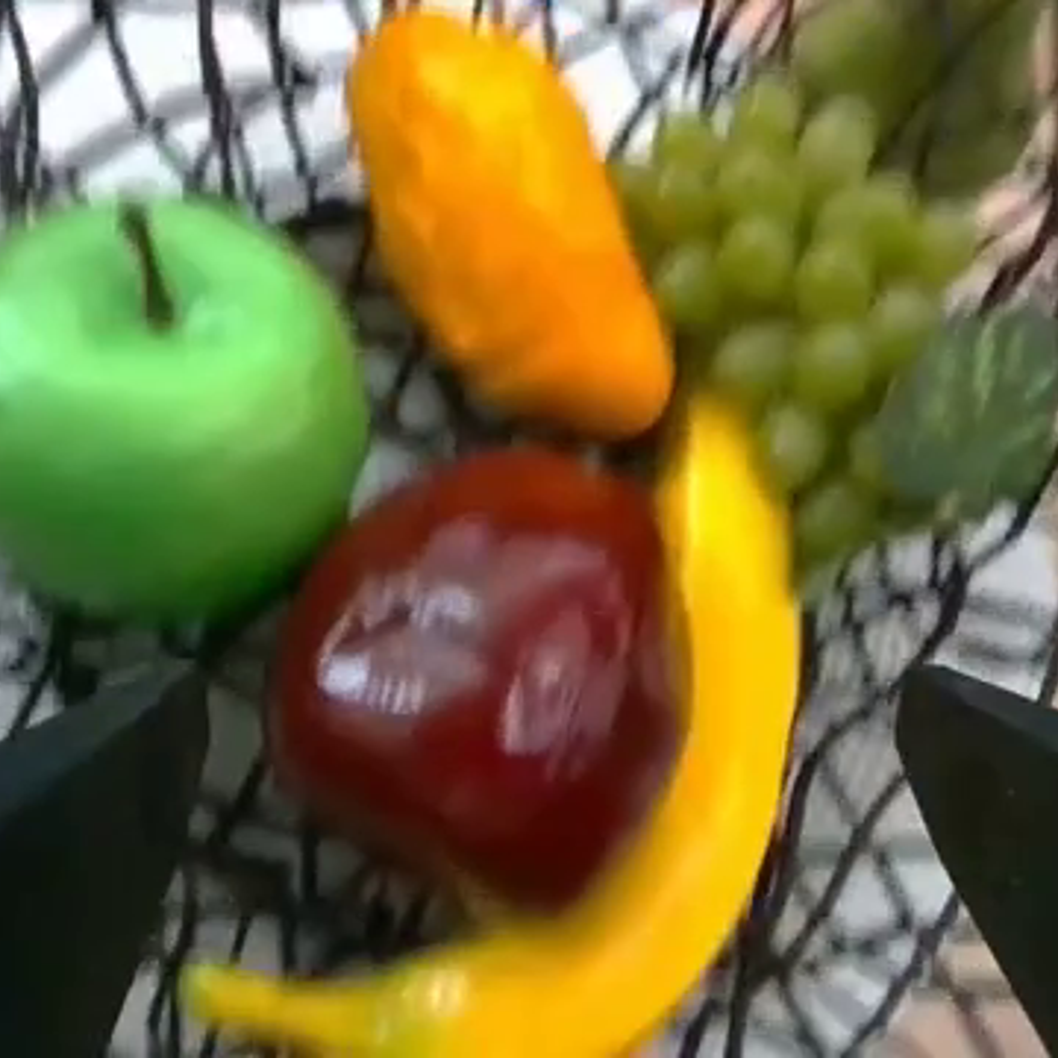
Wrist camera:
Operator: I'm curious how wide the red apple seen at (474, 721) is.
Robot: 2.8 inches
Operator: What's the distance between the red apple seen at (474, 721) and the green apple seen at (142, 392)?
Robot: 2.9 inches
